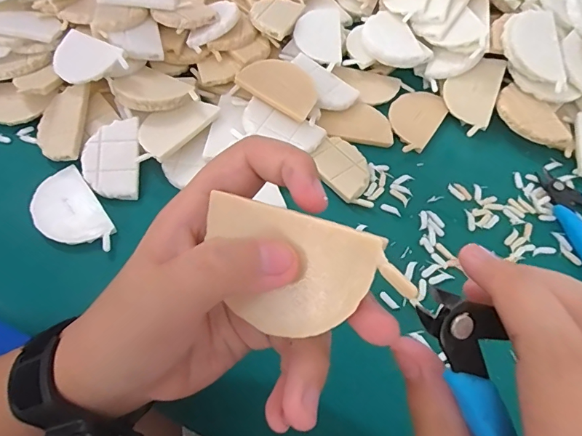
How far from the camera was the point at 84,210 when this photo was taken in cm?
28.6

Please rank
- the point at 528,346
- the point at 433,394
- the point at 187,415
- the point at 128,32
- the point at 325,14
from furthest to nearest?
the point at 325,14 > the point at 128,32 > the point at 187,415 > the point at 433,394 > the point at 528,346

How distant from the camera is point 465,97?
37.7cm

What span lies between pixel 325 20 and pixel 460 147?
17.0 cm

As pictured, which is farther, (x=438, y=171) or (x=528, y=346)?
(x=438, y=171)

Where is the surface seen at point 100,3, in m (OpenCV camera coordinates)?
(-0.165, -0.186, 0.350)

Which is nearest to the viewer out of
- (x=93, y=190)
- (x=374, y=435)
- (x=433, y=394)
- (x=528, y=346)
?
(x=528, y=346)

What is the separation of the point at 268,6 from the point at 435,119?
186 millimetres

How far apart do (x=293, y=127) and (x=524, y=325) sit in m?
0.238

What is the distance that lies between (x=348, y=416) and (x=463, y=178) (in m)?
0.211

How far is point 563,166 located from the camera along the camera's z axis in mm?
361

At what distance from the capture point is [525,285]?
137 mm

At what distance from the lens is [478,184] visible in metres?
0.345

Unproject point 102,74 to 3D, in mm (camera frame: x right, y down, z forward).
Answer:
(-148, -113, 318)

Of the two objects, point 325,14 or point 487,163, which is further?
point 325,14

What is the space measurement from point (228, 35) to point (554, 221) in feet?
0.989

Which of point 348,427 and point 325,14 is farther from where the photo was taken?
point 325,14

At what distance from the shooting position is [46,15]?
1.177ft

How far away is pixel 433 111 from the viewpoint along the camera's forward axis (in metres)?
0.376

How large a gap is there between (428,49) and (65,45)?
12.28 inches

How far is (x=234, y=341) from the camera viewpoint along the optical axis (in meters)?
0.189

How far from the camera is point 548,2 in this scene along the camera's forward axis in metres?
0.394

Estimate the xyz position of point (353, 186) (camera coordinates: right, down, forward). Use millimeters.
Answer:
(46, -24, 320)
